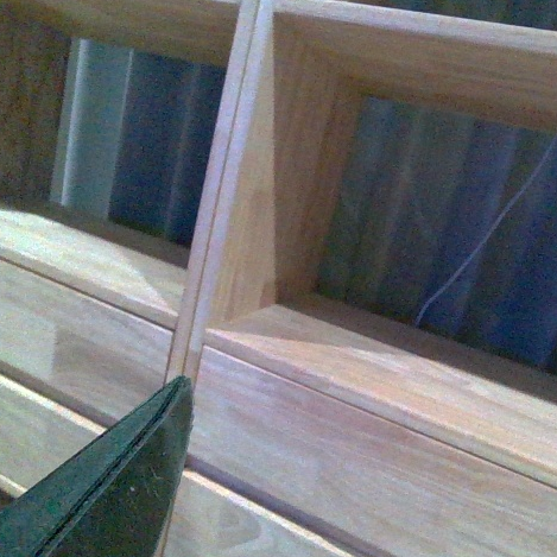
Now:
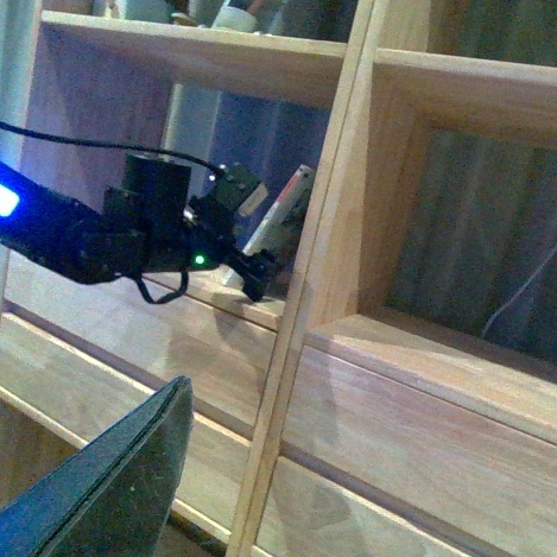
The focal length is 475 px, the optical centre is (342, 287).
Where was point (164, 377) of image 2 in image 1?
[50, 381]
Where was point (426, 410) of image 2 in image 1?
[340, 419]
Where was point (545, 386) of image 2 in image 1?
[475, 383]
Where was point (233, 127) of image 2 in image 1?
[146, 91]
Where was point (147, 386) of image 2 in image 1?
[34, 392]
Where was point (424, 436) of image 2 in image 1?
[338, 448]
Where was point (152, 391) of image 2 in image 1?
[39, 397]
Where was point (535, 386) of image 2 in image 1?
[464, 384]
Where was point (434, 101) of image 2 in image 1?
[353, 62]
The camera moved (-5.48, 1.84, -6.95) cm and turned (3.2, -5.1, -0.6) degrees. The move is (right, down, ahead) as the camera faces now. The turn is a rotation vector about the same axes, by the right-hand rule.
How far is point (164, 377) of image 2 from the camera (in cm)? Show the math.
Same point in image 1: (50, 381)
Lens distortion: small
With the camera's turn undone = (50, 381) rotated by (-3.2, 5.1, 0.6) degrees = (101, 401)
Disparity in x = 101 - 164 = -63 px
Pixels from centre = 101 - 342 = -241 px
Depth = (focal length * move right - pixels from centre * move ahead) / disparity = (475 * (-5.48) - (-241) * (-6.95)) / (-63) = (-2603 - 1674.95) / (-63) = -4277.95 / (-63) = 67.9 cm
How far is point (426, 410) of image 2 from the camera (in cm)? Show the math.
Same point in image 1: (340, 419)
Lens distortion: small
With the camera's turn undone = (340, 419) rotated by (-3.2, 5.1, 0.6) degrees = (381, 449)
Disparity in x = 381 - 426 = -45 px
Pixels from centre = 381 - 342 = 39 px
Depth = (focal length * move right - pixels from centre * move ahead) / disparity = (475 * (-5.48) - 39 * (-6.95)) / (-45) = (-2603 - (-271.05)) / (-45) = -2331.95 / (-45) = 51.8 cm
